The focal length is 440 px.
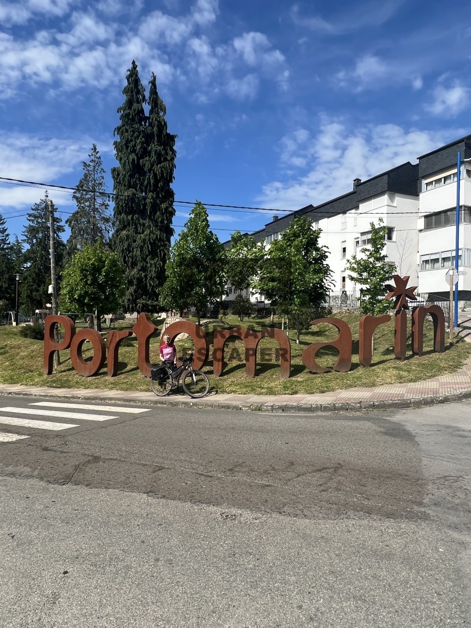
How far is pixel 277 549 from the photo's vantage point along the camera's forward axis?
3.48 meters

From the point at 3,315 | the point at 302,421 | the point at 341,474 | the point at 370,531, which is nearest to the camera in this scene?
the point at 370,531

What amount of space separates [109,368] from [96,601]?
13.9 meters

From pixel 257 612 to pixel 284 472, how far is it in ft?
8.64

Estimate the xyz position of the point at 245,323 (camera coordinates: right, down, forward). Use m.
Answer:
(0.67, 0.60, 28.77)

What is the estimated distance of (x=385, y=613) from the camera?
105 inches

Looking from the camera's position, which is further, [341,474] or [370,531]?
[341,474]

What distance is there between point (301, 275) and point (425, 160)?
2536 centimetres

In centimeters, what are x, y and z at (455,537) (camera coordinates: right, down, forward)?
(180, 183, 362)

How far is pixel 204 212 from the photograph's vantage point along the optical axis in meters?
23.5

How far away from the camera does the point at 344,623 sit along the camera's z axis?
2592 millimetres

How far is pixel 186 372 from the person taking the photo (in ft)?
40.7

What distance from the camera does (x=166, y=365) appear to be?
1240 cm

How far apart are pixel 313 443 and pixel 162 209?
3703cm

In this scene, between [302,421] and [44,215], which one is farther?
[44,215]

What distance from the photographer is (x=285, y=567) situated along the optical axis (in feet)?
10.5

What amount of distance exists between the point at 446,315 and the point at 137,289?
26.2 metres

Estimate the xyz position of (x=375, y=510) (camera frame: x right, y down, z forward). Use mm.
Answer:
(1317, 1843, 4152)

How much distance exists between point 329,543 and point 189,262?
19136 millimetres

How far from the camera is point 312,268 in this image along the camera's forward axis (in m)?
20.2

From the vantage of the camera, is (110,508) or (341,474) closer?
(110,508)

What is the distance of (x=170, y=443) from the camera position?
693 centimetres

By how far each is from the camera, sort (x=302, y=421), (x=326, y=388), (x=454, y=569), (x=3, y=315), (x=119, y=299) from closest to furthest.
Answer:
(x=454, y=569)
(x=302, y=421)
(x=326, y=388)
(x=119, y=299)
(x=3, y=315)
